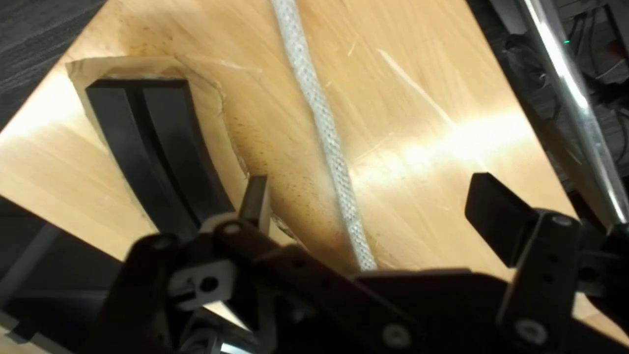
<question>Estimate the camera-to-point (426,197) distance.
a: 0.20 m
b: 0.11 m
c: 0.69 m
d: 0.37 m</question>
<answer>d</answer>
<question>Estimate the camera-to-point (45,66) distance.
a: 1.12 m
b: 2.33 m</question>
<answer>a</answer>
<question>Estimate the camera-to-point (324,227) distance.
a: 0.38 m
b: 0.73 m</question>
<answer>a</answer>
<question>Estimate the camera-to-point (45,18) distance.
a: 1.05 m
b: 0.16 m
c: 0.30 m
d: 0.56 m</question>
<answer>a</answer>
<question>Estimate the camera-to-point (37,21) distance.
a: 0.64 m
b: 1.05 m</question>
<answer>b</answer>
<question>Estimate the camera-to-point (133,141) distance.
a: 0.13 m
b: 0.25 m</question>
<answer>b</answer>
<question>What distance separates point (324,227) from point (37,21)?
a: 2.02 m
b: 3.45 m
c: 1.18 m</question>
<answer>c</answer>
